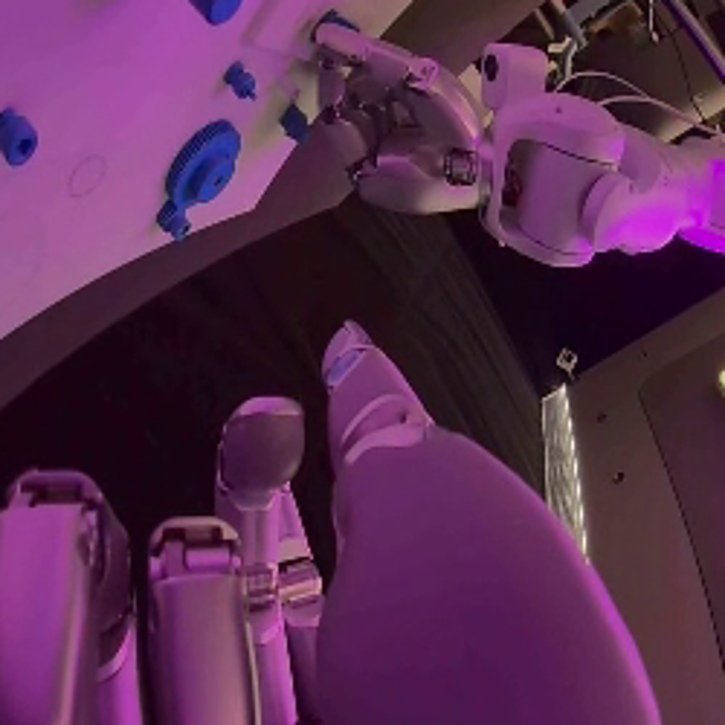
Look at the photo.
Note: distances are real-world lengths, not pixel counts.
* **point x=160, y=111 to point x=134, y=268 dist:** 152 millimetres.
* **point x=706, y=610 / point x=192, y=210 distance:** 1784 millimetres.
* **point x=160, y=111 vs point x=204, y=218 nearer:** Point x=160, y=111.
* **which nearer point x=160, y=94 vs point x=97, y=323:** Point x=160, y=94.
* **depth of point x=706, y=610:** 1003 millimetres.
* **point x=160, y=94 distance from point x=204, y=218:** 171 millimetres.
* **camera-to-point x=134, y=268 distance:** 316 millimetres.
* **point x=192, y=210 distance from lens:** 322 millimetres.
